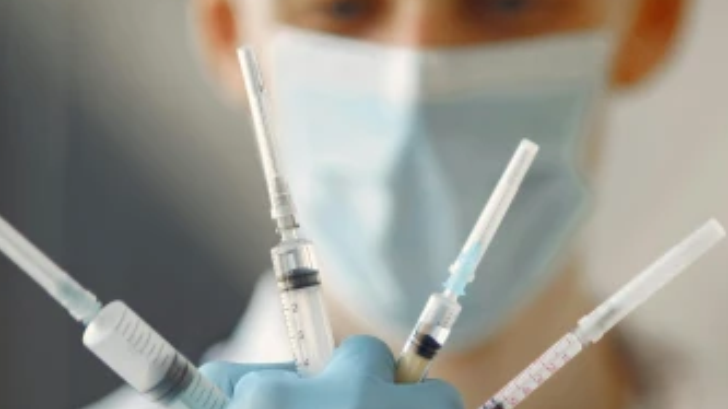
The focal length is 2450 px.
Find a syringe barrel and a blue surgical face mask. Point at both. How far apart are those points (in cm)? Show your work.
Syringe barrel: pixel (156, 368), depth ≈ 69.7 cm
Blue surgical face mask: pixel (436, 165), depth ≈ 87.3 cm
Gap across the image ≈ 10.4 cm
Depth gap = 87.3 − 69.7 = 17.6 cm
Total distance = √(gap across the image² + depth gap²) = √(10.4² + 17.6²) = 20.4 cm
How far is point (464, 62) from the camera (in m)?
0.88
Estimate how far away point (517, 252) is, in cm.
89.7
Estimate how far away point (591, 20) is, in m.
0.94
